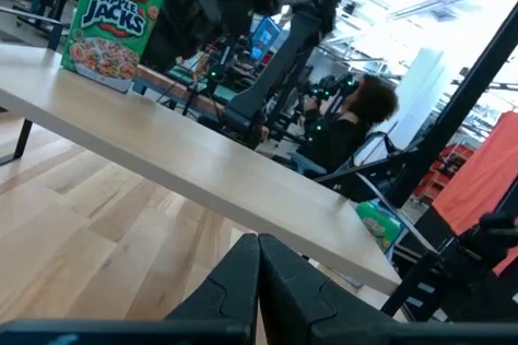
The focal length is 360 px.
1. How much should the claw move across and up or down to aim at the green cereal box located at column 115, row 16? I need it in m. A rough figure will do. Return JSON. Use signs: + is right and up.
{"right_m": -0.12, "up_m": 0.10}
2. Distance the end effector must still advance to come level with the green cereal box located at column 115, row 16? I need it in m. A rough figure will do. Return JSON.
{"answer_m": 0.29}
